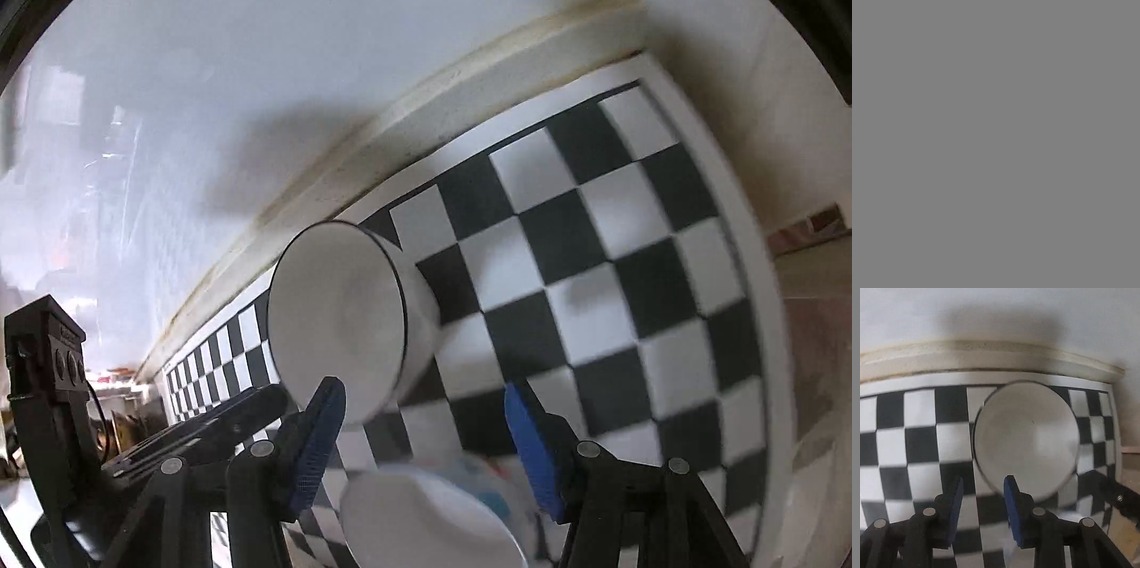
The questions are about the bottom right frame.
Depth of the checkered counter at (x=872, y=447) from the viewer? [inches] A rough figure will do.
6 inches
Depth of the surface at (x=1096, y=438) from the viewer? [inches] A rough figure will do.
9 inches
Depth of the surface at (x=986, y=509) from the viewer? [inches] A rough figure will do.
7 inches
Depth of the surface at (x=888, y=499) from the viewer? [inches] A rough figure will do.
6 inches
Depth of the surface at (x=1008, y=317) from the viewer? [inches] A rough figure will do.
6 inches
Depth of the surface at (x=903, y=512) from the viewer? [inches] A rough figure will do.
6 inches
